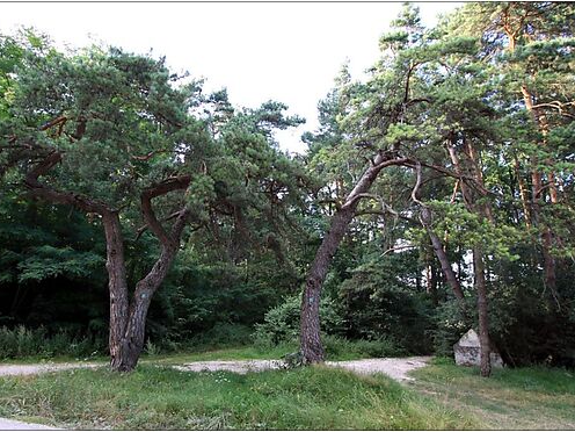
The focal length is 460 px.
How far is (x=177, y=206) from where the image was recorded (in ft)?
35.4

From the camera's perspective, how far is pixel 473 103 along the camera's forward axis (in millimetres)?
8539

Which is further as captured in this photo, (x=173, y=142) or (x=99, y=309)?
(x=99, y=309)

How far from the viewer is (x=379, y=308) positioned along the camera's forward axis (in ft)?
59.1

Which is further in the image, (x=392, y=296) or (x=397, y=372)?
(x=392, y=296)

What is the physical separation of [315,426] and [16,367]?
7437 mm

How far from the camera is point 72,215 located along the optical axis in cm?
1427

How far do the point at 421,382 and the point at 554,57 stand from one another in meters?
7.18

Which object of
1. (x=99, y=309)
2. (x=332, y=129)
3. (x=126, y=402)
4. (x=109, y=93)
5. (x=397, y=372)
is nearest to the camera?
(x=126, y=402)

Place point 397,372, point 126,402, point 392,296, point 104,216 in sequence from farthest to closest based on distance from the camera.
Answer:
point 392,296
point 397,372
point 104,216
point 126,402

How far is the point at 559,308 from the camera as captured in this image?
11.0 meters

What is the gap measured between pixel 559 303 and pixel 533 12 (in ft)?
22.6

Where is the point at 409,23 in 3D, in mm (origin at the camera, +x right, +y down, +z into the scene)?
(2515, -3951, 9585)

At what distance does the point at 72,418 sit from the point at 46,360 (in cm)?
655

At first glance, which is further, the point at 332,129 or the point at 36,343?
the point at 332,129

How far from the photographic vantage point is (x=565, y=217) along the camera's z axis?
795 centimetres

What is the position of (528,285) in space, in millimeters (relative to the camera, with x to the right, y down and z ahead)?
(6214, 1783, 12090)

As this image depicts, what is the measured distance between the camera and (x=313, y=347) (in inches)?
358

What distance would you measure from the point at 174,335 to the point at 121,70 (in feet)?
35.6

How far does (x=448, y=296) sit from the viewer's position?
52.8ft

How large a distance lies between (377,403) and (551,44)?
23.5 ft

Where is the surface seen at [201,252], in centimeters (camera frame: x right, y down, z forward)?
(-223, 94, 1188)

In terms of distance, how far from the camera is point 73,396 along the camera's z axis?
6.42 m
